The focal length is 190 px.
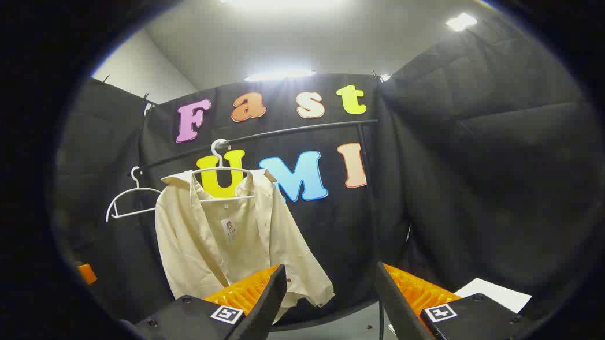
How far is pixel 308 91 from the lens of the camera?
1.17m

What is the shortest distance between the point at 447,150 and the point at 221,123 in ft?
4.08

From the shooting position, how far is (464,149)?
19.68 inches

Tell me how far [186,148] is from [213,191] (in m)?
0.39

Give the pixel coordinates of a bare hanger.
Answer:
(130,202)

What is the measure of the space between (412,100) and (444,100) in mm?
277

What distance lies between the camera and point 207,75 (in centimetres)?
198.6

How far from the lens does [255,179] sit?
1.753ft

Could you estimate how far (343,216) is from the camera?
3.344ft

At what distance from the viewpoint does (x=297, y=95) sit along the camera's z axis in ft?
3.76

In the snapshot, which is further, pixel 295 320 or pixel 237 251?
pixel 295 320

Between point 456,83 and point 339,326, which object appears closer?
point 456,83

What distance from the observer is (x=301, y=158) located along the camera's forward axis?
1.04 m

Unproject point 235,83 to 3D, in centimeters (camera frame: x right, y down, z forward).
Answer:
(-49.6, -70.2, 112.4)

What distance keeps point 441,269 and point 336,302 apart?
2.659ft

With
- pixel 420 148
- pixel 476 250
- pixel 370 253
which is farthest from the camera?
pixel 370 253

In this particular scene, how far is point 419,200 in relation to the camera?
32.28 inches

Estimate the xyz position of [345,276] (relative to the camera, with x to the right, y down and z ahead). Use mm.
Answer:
(260, 792, 1005)

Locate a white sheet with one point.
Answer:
[494,294]
